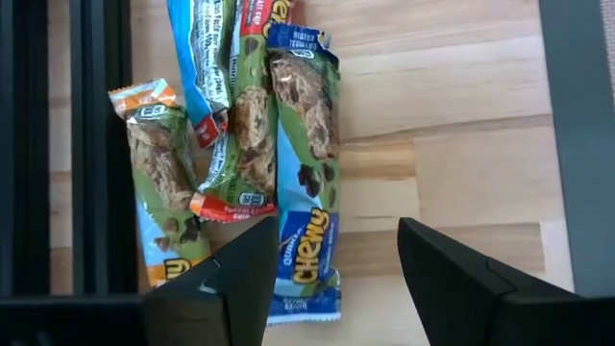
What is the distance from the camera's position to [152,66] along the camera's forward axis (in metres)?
0.17

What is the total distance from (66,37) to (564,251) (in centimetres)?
28.7

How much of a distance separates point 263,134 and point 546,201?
0.435 ft

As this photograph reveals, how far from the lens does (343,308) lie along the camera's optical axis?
0.495 feet

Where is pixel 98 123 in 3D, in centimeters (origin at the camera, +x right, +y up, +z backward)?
(-10.6, 2.6, -15.4)

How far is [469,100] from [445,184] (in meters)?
0.04

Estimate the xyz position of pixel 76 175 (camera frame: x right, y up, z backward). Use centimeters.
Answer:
(-11.7, 0.0, -15.4)

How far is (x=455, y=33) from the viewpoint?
0.497 feet

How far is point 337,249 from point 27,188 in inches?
6.67

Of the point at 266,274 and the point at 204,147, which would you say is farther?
the point at 204,147

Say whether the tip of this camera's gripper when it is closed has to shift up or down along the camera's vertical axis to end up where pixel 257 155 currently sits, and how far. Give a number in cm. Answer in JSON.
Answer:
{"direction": "up", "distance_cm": 2.8}

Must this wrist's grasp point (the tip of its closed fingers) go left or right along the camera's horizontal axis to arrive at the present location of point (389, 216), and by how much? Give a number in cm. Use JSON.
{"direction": "right", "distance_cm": 2.8}

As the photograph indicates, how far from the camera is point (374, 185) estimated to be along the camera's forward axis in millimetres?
153

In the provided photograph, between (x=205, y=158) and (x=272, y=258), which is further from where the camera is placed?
(x=205, y=158)

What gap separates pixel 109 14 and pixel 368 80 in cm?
14.1

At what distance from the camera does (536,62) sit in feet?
0.48

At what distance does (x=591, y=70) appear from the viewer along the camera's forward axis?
14.2cm

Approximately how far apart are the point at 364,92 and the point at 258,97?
2.10 inches

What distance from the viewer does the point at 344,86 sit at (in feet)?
0.52

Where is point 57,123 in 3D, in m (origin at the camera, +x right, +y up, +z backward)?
(-0.147, 0.031, -0.179)

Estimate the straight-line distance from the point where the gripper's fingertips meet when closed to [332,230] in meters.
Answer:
0.03

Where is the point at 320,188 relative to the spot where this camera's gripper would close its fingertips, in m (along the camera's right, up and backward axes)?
(-0.006, 0.014, -0.022)

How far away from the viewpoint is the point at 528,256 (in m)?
0.14

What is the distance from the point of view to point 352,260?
5.97 inches

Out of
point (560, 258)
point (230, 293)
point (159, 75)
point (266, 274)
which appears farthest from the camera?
point (159, 75)

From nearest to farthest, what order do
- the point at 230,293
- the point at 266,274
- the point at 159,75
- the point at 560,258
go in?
the point at 230,293
the point at 266,274
the point at 560,258
the point at 159,75

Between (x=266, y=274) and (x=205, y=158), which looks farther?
(x=205, y=158)
